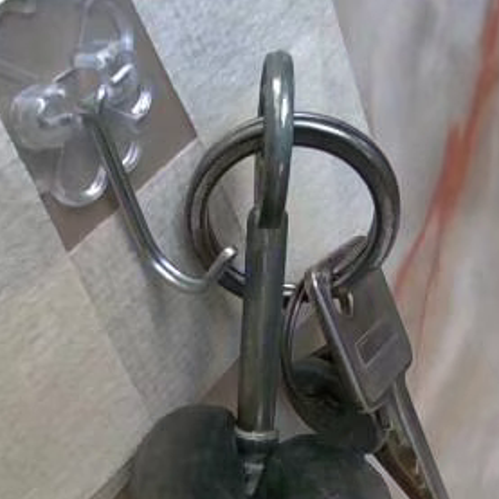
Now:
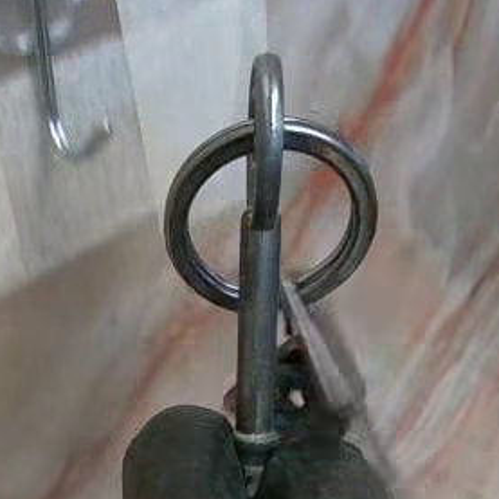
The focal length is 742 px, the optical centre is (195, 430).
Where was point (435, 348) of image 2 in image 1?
out of view
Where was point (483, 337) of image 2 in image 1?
out of view
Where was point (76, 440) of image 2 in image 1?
out of view
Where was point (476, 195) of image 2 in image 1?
out of view
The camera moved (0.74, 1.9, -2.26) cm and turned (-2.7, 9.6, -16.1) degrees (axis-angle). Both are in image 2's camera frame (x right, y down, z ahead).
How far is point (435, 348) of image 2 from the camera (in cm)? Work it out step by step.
Match in image 1: out of view, so can't triangulate
Depth ≈ 31.6 cm
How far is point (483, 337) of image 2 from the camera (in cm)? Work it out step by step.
Match in image 1: out of view, so can't triangulate
Depth ≈ 36.0 cm
